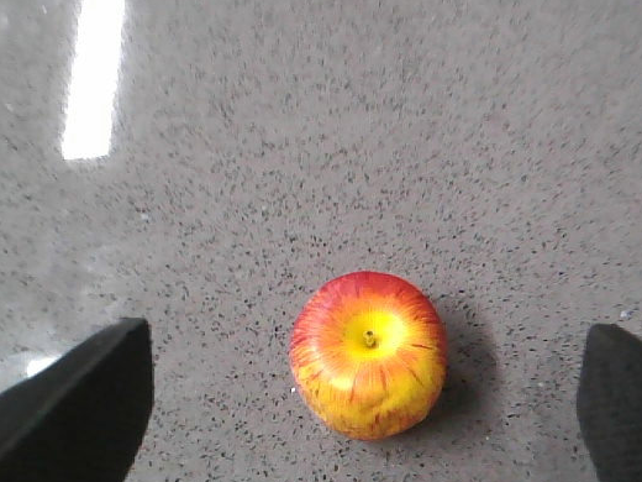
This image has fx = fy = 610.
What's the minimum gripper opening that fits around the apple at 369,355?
6.9 cm

